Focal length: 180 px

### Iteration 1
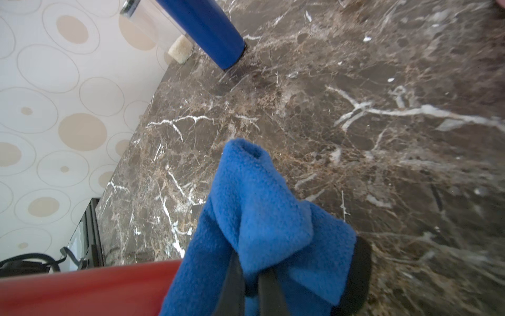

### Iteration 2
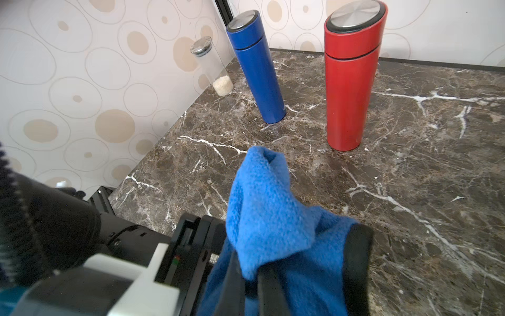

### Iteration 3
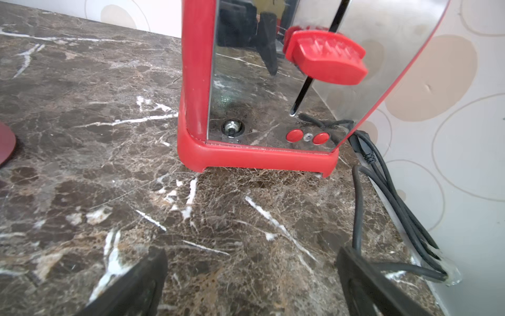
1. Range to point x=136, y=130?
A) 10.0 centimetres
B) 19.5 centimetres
B)
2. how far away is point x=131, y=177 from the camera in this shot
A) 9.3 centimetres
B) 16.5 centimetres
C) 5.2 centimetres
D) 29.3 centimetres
B)
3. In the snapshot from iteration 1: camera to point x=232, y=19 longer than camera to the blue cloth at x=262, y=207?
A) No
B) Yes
B)
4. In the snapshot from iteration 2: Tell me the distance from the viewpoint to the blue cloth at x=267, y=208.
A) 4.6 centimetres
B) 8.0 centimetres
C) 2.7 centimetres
B)
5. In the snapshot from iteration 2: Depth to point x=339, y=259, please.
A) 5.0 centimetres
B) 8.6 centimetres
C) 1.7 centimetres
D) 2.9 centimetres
B)
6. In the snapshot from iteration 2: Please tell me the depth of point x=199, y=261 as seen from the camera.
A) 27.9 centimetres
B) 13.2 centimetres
B)
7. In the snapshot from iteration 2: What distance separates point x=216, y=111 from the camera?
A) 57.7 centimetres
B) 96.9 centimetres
A)
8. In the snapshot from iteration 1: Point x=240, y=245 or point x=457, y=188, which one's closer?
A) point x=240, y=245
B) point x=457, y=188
A)
